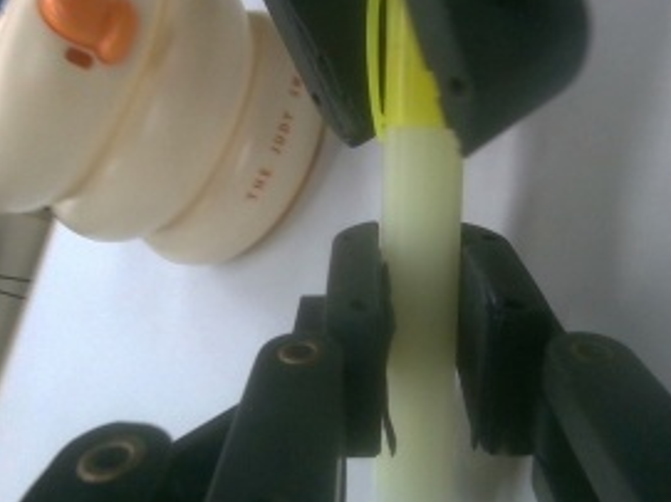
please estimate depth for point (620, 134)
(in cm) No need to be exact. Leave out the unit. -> 11
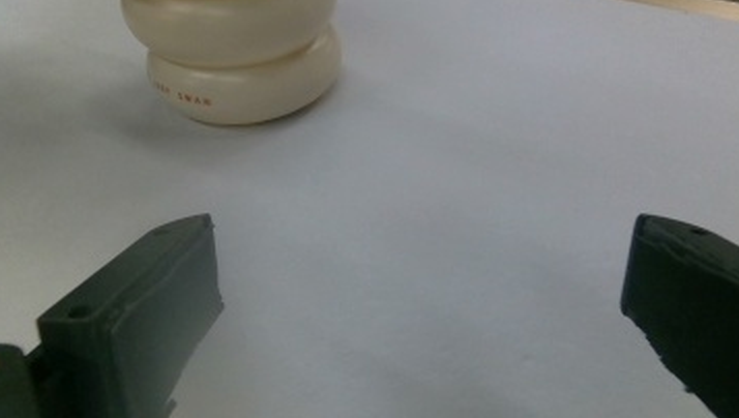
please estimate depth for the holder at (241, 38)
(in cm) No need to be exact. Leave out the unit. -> 19
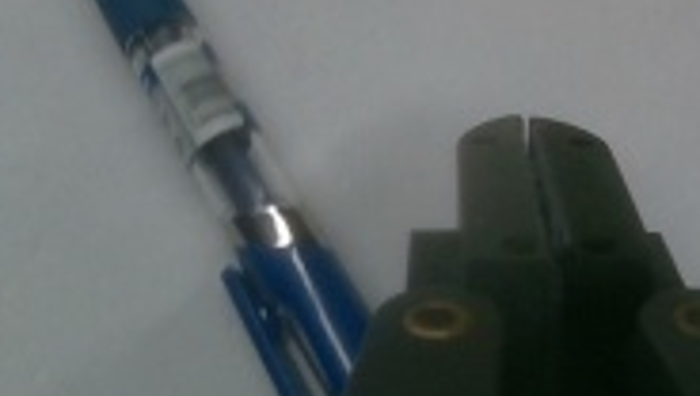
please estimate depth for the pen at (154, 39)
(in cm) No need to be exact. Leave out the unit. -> 13
